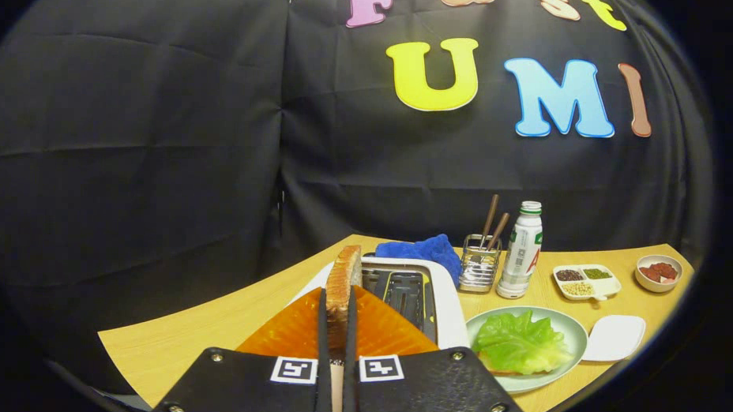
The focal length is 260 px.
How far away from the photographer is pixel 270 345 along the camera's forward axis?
0.263 feet

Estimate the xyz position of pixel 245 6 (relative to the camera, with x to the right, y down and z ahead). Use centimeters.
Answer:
(-44.0, -86.7, 60.6)

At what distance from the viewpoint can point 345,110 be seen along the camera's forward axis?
0.842 meters

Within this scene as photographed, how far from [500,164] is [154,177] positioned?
97.6 cm

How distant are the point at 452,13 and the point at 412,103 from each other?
0.452 metres

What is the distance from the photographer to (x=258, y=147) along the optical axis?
0.858 meters

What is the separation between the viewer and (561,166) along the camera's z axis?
602 mm

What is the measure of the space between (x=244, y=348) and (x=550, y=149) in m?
0.836

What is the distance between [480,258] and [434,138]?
1.510ft

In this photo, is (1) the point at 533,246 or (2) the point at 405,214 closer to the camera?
(1) the point at 533,246

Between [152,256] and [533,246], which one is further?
[152,256]

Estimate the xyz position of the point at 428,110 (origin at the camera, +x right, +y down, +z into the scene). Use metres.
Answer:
(0.200, -0.338, 0.740)

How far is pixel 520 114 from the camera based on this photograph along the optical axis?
2.058 ft

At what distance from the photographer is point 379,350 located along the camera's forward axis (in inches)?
3.27

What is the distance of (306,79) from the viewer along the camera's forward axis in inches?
34.20

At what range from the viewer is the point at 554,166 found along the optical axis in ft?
2.010

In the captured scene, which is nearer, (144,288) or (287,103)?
(144,288)
